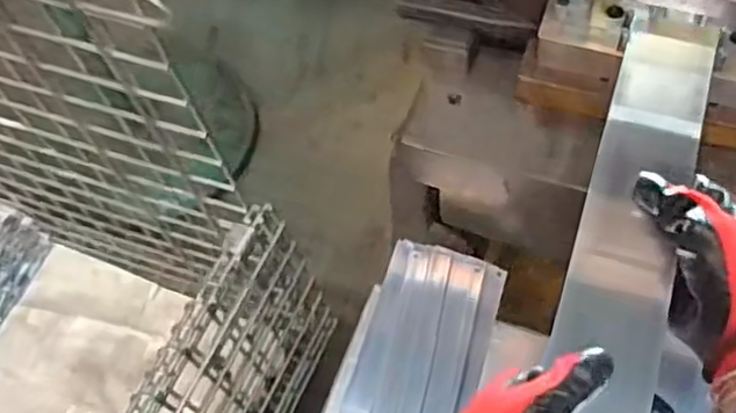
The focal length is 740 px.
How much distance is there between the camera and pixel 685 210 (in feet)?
1.409

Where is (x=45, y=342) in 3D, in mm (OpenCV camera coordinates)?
(-467, 199, 1119)

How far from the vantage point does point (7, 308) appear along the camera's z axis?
3.847ft

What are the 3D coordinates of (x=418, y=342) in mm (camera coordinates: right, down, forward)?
(44, 117, 637)

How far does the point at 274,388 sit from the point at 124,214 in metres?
0.308

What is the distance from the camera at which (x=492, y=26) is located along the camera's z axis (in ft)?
1.893

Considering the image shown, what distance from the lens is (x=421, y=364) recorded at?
24.63 inches

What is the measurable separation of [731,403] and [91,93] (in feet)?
1.877

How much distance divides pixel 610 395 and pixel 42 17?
51.0cm

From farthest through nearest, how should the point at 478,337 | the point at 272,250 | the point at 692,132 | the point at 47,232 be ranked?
the point at 47,232
the point at 272,250
the point at 478,337
the point at 692,132

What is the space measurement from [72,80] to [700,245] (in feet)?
1.778

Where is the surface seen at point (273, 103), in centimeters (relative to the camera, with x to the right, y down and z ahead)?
(-18.2, -20.0, 145.9)

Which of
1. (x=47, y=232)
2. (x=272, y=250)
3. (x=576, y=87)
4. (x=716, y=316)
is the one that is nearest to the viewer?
(x=716, y=316)

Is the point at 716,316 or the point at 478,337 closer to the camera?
the point at 716,316

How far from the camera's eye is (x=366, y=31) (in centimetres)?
147.6

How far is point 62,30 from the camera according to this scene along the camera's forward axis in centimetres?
62.1

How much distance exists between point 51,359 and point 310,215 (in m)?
0.487

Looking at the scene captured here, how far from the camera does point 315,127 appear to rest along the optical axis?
1415 millimetres

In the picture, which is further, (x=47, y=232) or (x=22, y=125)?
(x=47, y=232)

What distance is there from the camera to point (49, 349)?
1.111 meters

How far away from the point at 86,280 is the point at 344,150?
0.492 m

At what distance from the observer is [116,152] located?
2.574 ft

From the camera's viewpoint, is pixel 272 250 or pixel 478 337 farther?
pixel 272 250
